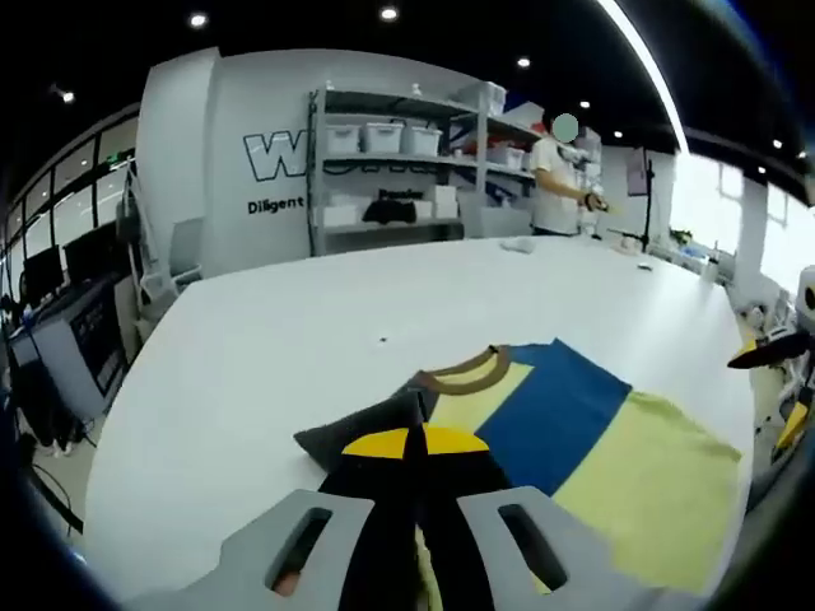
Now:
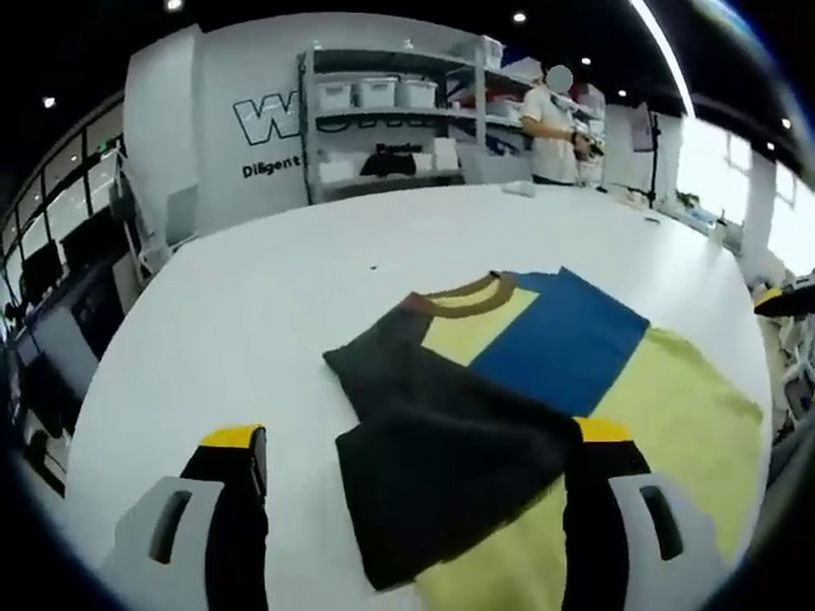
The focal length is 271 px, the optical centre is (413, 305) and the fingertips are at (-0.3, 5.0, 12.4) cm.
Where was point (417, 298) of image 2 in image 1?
[424, 376]
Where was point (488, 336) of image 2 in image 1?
[487, 410]
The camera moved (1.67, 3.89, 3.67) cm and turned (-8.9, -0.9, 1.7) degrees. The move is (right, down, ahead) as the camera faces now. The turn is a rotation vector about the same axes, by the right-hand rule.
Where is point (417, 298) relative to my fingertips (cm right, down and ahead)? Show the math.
Same point in image 1: (424, 376)
Lens distortion: small
With the camera's turn undone = (424, 376) rotated by (8.9, 0.9, -1.7) degrees = (429, 332)
Parallax in y = 332 − 298 = 34 px
Pixels from centre = 332 − 305 = 27 px
Depth = (focal length × move down − pixels from centre × move ahead) ÷ parallax = (271 × 3.89 − 27 × 3.67) ÷ 34 = (1054.19 − 99.09) ÷ 34 = 955.1 ÷ 34 = 28.1 cm
Right of the camera = (x − centre x) × depth ÷ focal length = (417 − 413) × 28.1 ÷ 271 = 0.4 cm
Down from the camera = (y − centre y) × depth ÷ focal length = (298 − 305) × 28.1 ÷ 271 = -0.7 cm
From the fingertips = (right, down, depth) − fingertips = (0.4, -0.7, 28.1) − (-0.3, 5.0, 12.4) = (0.7, -5.7, 15.7) cm
Would the fingertips close on that exact spot? no
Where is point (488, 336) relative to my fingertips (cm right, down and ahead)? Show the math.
Same point in image 1: (487, 410)
Lens distortion: too large to triangulate
Estimated depth ≈ 24.0 cm
Right of the camera ≈ 6.8 cm
Down from the camera ≈ 2.8 cm
From the fingertips = (right, down, depth) − fingertips = (6.8, 2.8, 24.0) − (-0.3, 5.0, 12.4) = (7.1, -2.2, 11.6) cm
Would the fingertips close on that exact spot? no
